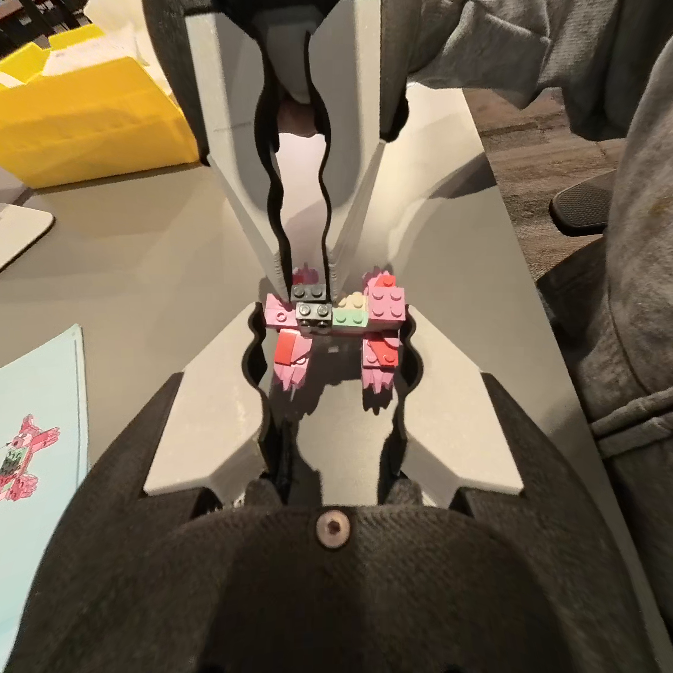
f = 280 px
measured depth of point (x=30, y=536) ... 6.3 inches
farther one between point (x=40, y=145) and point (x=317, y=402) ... point (x=40, y=145)
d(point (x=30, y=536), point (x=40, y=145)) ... 16.9 inches
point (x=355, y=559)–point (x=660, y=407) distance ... 5.3 inches
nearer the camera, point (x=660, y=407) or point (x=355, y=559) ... point (x=355, y=559)
